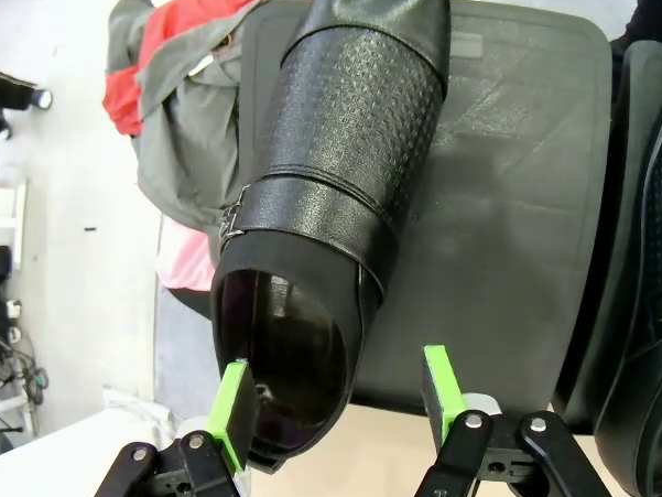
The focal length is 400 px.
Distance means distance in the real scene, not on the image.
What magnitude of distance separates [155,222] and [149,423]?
0.869m

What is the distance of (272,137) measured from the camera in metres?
0.163

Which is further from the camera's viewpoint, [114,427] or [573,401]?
[114,427]

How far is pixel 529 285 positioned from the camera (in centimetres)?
20.9

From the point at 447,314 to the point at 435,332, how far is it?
14 mm

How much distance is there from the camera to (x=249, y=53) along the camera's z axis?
0.221 m

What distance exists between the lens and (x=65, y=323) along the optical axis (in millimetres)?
1726

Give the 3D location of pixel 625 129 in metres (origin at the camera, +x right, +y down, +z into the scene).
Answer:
(0.163, -0.068, 0.173)

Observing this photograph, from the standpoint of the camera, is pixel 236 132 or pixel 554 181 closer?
pixel 554 181

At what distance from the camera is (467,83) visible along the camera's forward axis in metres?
0.192

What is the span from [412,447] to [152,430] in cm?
155.2

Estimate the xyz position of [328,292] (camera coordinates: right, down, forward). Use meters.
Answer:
(-0.001, 0.015, 0.138)

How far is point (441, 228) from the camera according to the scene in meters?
0.218

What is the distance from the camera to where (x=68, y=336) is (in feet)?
5.642

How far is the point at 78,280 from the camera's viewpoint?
168.9 centimetres

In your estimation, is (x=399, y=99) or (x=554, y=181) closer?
(x=399, y=99)

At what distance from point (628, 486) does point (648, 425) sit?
0.042 metres
